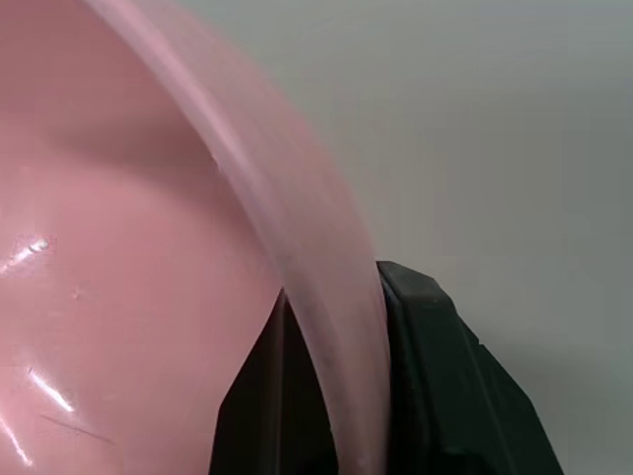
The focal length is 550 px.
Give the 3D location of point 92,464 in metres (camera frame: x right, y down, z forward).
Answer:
(-0.064, 0.065, 0.153)

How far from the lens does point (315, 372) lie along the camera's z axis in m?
0.066

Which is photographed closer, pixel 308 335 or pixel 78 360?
pixel 308 335

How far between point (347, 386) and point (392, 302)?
0.018 metres

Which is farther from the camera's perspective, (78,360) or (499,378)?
(78,360)

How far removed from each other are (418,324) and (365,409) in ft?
0.045

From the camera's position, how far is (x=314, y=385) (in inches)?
2.54

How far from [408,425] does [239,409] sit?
0.019 m

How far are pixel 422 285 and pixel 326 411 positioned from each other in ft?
0.081

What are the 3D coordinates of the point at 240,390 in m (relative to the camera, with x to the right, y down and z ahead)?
(-0.009, 0.018, 0.064)

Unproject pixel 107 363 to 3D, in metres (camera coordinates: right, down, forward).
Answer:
(-0.060, 0.036, 0.155)

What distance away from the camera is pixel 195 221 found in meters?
0.135

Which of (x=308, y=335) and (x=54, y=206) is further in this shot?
(x=54, y=206)

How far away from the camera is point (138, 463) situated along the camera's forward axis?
0.493 ft

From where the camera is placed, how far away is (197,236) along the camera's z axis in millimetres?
136

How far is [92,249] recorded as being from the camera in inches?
5.81

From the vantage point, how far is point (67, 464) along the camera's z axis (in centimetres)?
15.3

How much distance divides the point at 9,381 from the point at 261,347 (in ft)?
0.407

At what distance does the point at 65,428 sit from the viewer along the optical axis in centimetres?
15.6

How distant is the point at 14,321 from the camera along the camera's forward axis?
0.510ft
